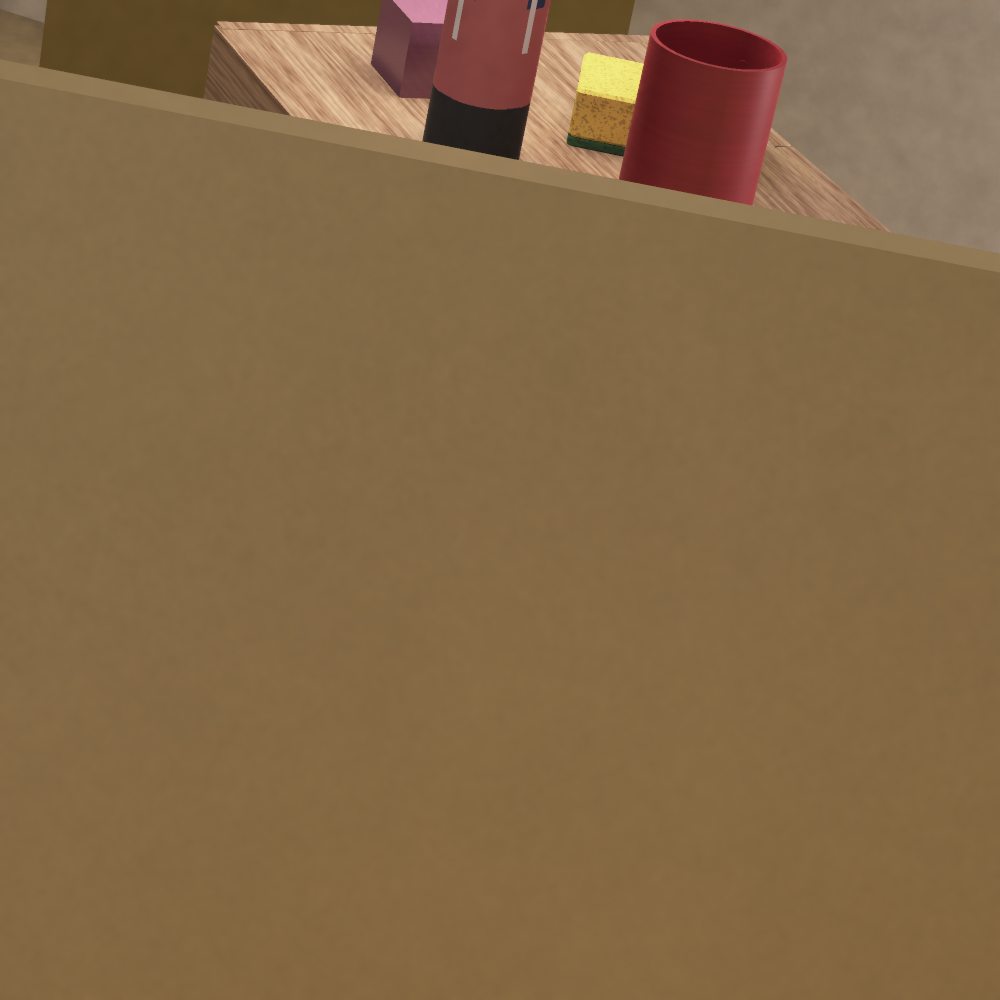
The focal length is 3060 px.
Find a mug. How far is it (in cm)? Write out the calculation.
Position in the image: (704, 110)
Edges: (637, 94), (771, 123)
Size in pixels = √((771 - 637)² + (123 - 94)²) = 137 px
Real size ≈ 8.0 cm
Depth = focal length × real size / size in pixels = 3060 × 8.0 / 137 = 178.7 cm
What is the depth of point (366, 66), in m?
1.960
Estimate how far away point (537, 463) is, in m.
1.228
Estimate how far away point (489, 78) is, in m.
1.808
